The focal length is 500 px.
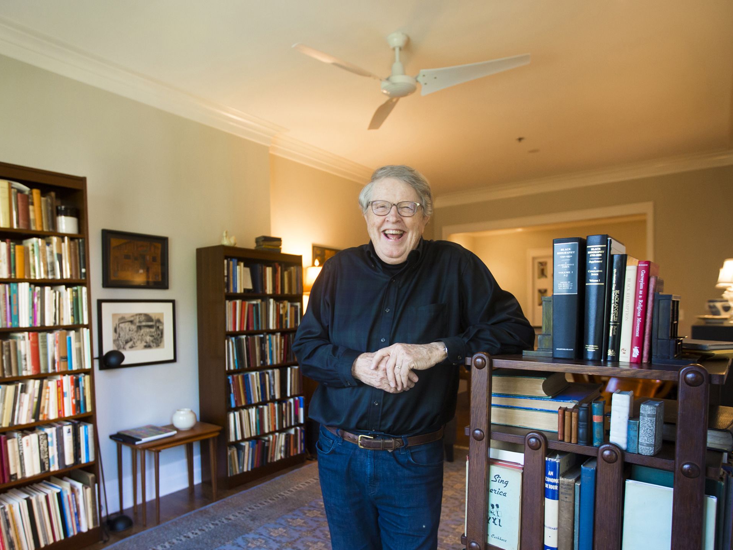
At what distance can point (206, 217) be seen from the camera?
155 inches

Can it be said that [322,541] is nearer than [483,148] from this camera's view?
Yes

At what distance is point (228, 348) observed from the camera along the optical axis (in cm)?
370

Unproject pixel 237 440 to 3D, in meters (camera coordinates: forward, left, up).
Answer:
(3.74, 0.99, -1.25)

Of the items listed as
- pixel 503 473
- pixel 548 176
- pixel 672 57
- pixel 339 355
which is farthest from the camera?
pixel 548 176

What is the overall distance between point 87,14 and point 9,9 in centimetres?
39

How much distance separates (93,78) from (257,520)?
302cm

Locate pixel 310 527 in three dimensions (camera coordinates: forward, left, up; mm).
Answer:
(2990, 343, -1511)

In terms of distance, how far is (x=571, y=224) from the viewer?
6.95 m

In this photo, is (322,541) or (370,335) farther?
(322,541)

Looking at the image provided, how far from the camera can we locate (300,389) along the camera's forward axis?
4299 mm

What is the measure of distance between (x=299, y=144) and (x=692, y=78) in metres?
3.24

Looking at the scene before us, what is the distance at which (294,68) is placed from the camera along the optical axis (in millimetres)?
3334

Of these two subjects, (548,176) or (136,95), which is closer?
(136,95)

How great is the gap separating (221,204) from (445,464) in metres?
2.79

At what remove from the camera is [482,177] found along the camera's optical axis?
21.1ft

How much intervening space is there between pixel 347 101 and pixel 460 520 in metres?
3.07

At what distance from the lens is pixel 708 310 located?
4.88 m

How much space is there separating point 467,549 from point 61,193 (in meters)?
2.99

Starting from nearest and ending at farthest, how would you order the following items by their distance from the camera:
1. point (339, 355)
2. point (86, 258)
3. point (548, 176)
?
point (339, 355) → point (86, 258) → point (548, 176)

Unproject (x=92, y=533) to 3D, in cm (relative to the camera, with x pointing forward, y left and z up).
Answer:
(275, 156, -147)

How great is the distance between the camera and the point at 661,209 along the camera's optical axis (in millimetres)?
5956

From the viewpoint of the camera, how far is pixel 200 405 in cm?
383
